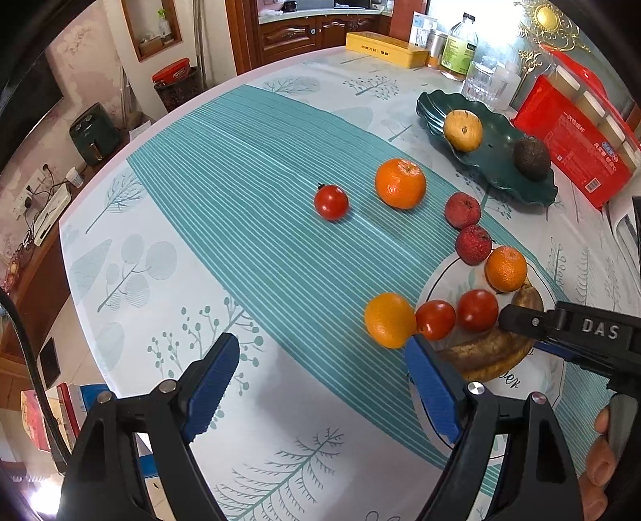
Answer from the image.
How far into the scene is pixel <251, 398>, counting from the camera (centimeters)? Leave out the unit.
14.5
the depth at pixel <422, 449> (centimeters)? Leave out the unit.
13.0
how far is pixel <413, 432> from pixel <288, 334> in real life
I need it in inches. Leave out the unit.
4.5
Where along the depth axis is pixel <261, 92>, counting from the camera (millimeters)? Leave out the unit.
298
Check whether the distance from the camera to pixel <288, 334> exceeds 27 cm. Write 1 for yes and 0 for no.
0
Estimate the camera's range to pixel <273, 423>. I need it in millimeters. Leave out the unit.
139
